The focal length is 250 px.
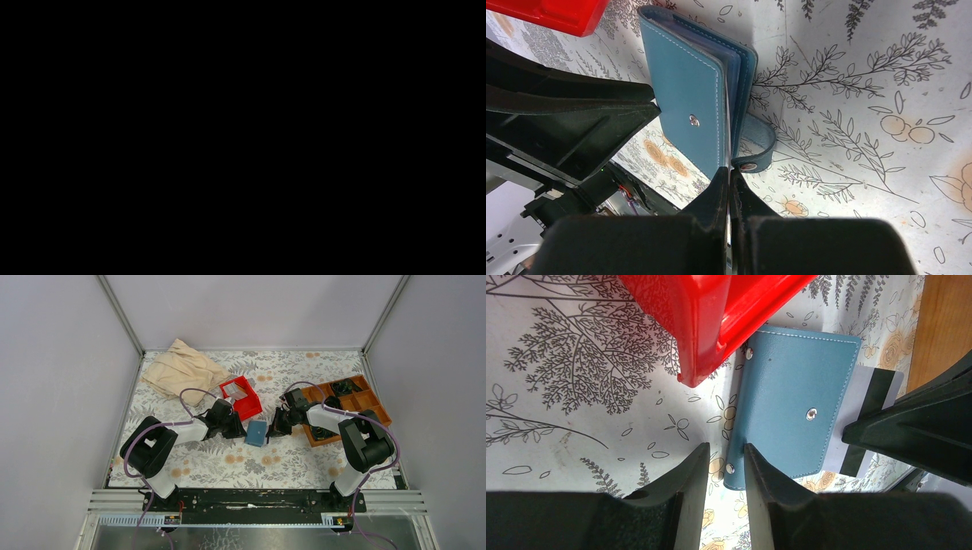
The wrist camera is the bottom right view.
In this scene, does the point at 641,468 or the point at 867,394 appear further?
the point at 867,394

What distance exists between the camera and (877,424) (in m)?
0.17

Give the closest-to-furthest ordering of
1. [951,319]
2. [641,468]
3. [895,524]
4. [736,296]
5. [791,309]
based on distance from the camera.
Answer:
[895,524] → [736,296] → [641,468] → [791,309] → [951,319]

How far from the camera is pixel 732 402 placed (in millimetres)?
151

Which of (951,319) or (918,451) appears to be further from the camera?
(951,319)

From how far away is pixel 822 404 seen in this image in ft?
0.54

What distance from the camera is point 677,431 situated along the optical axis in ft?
0.45

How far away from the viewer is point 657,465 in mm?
136

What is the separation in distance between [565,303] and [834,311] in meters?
0.16

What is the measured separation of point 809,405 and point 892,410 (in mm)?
56

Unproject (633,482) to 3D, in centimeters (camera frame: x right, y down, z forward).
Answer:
(-5.2, 3.6, 13.1)

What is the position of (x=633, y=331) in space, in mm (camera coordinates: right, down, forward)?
(-42, -36, 106)

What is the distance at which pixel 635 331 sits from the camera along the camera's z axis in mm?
106

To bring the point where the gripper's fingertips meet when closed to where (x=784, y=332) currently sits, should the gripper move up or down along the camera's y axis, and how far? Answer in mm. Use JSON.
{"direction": "up", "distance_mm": 62}

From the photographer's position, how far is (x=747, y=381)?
13.8 centimetres

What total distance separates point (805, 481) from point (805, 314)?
0.506 feet

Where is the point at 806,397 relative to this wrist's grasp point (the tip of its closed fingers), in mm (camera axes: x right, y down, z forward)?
(51, -30, 6)

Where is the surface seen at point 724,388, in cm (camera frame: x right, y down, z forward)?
(-0.3, -1.5, 14.4)

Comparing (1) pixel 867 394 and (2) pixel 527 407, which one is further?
(1) pixel 867 394

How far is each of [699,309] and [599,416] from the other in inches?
3.44

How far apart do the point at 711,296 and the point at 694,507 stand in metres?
0.07

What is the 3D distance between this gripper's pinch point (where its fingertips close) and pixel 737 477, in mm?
25

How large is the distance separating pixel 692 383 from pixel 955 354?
0.952 feet

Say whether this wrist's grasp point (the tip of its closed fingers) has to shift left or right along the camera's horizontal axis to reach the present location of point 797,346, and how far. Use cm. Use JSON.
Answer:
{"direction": "right", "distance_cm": 4.0}

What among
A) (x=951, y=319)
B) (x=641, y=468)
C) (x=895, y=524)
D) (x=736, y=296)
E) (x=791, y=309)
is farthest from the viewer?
(x=951, y=319)

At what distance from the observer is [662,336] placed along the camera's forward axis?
0.373ft

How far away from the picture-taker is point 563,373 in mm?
97
